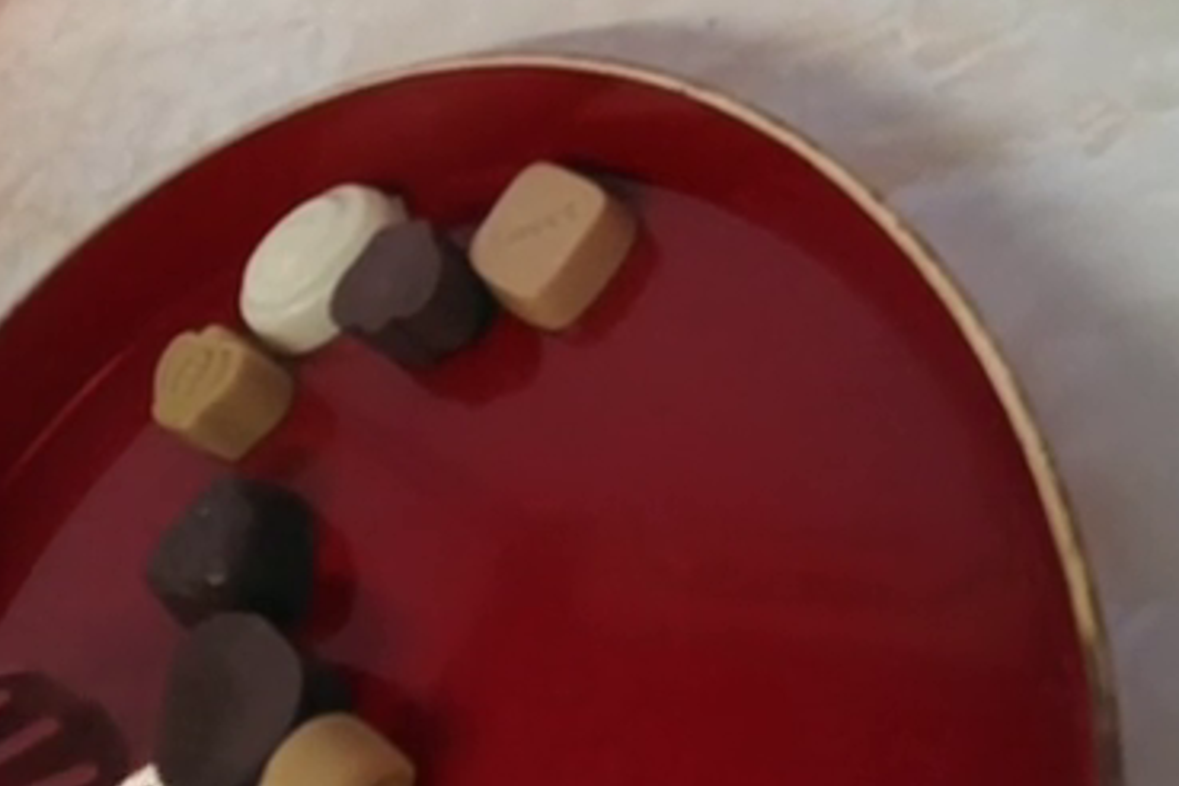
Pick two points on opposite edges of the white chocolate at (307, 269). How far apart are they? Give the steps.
Real span ≈ 3.4 cm
Opposite edges: (267, 339), (356, 188)
Span in pixels = sqrt((356 - 267)^2 + (339 - 188)^2) = 175 px
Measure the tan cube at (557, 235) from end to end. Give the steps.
Real span ≈ 2.6 cm
Opposite edges: (508, 306), (594, 183)
Span in pixels = sqrt((594 - 508)^2 + (306 - 183)^2) = 150 px
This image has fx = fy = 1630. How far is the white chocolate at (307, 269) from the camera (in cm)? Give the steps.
Depth = focal length * real span / span in pixels = 1630 * 3.4 / 175 = 31.7 cm
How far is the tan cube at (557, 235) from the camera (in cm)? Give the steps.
Depth = focal length * real span / span in pixels = 1630 * 2.6 / 150 = 28.3 cm
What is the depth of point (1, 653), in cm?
34.1
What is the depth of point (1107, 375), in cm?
21.8
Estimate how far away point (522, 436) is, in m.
0.277
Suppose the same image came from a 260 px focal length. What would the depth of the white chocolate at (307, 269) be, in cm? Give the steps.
Depth = focal length * real span / span in pixels = 260 * 3.4 / 175 = 5.1 cm
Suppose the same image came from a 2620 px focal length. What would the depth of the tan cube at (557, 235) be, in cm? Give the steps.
Depth = focal length * real span / span in pixels = 2620 * 2.6 / 150 = 45.4 cm
